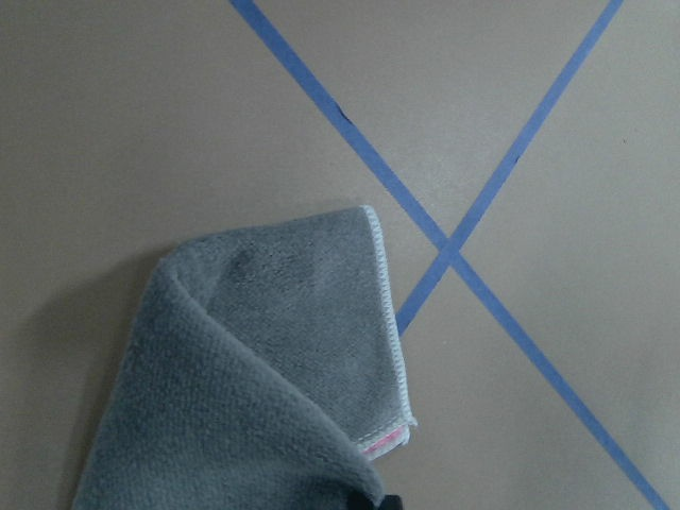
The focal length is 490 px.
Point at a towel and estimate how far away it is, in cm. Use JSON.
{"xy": [258, 397], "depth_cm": 18.9}
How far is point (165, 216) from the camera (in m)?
0.21
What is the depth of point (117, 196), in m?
0.20
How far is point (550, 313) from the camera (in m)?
0.32
